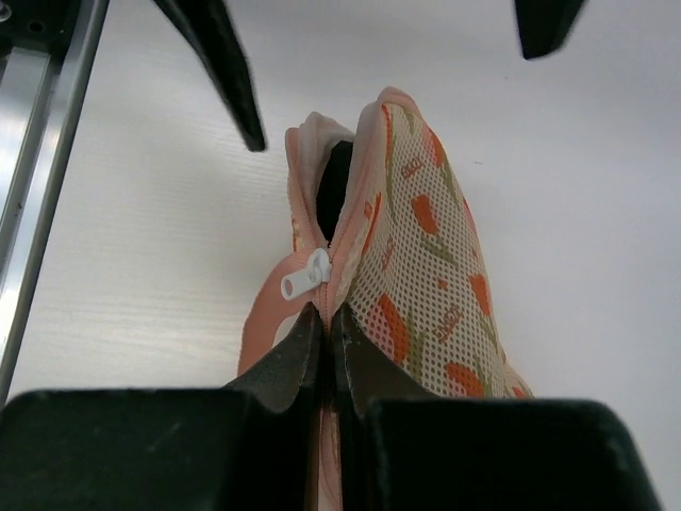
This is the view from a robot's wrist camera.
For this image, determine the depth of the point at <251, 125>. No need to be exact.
About 4in.
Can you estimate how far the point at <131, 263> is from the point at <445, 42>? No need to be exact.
About 11in.
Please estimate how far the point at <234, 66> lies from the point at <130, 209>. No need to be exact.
About 8in.
